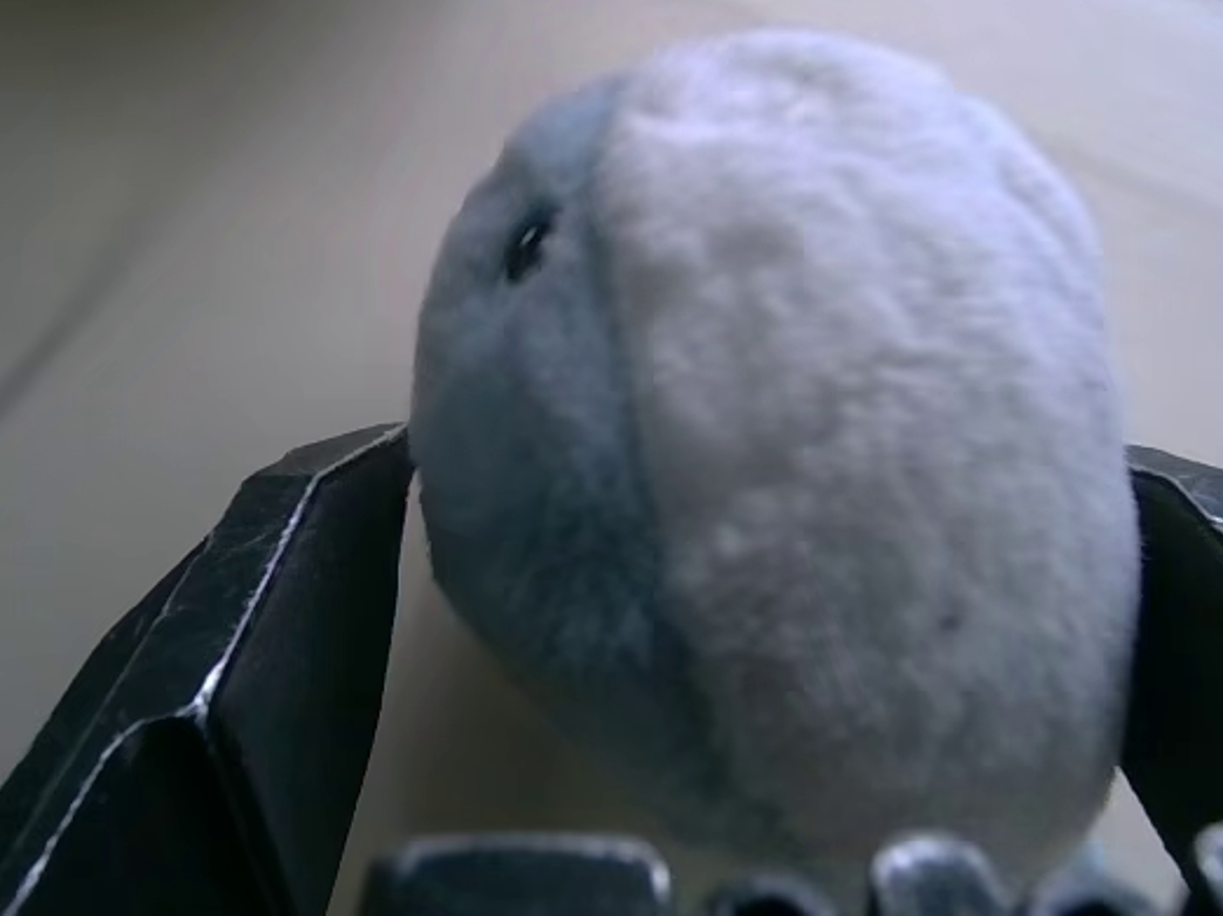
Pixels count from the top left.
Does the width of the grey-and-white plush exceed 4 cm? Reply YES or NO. YES.
